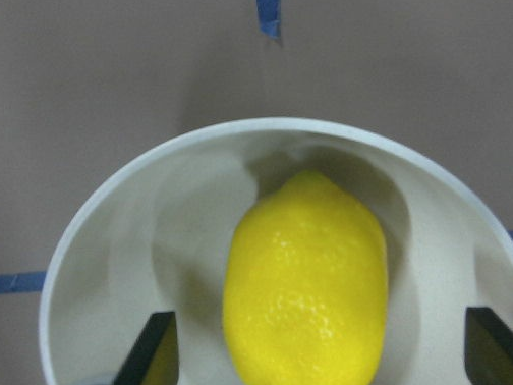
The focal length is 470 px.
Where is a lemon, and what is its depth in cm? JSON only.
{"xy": [305, 288], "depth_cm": 15.3}
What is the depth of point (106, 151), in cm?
20.5
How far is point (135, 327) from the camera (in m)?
0.181
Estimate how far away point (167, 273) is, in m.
0.197
